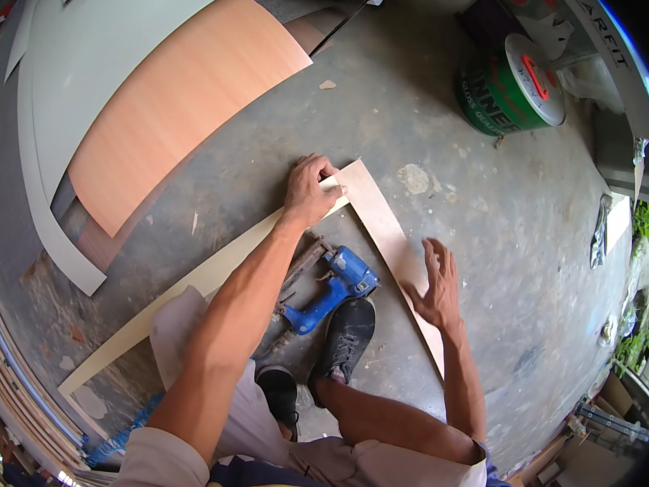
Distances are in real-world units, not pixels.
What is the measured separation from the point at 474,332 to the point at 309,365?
44.0 centimetres

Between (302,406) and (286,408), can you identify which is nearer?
(286,408)

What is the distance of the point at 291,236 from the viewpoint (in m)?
0.377

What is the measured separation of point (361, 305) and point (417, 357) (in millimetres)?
243

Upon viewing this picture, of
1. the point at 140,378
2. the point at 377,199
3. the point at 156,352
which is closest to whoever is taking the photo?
the point at 156,352

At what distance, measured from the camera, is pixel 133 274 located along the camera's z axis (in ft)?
1.564

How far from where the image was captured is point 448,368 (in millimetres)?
375

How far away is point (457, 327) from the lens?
1.292 ft

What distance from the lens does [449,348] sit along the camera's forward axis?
38.7 centimetres

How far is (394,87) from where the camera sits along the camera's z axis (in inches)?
17.46

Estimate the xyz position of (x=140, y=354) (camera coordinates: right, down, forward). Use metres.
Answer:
(-0.496, 0.298, 0.513)

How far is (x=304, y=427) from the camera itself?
59.6 cm

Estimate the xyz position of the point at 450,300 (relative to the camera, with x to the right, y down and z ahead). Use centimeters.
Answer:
(22.8, 9.7, 41.1)

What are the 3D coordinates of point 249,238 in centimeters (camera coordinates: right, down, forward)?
(-13.7, -1.0, 45.3)

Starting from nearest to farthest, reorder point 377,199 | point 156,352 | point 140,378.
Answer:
1. point 156,352
2. point 377,199
3. point 140,378

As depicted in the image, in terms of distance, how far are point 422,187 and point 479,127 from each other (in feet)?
0.727

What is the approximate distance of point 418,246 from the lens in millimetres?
511

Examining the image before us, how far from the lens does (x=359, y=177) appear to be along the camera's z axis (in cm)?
45.4

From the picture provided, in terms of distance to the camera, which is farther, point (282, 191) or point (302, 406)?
point (302, 406)

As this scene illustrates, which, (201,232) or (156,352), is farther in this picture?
(201,232)

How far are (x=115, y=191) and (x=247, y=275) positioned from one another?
1.132 ft

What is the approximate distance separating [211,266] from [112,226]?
9.43 inches

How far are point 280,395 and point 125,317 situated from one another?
1.466 feet
